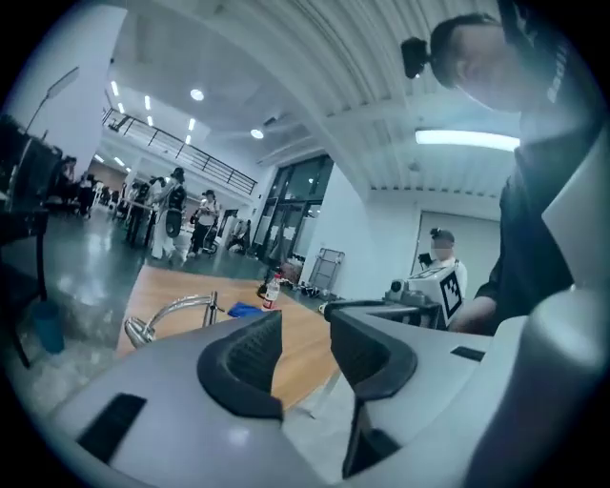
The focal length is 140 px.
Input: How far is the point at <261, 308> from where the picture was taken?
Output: It's 0.752 m away.
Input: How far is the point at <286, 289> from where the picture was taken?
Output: It's 2.938 m away.
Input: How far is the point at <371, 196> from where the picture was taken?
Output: It's 3.016 m away.
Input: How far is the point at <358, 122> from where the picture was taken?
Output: It's 1.465 m away.
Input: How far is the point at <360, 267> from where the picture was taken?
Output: It's 2.826 m away.
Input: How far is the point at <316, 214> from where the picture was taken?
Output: It's 4.264 m away.
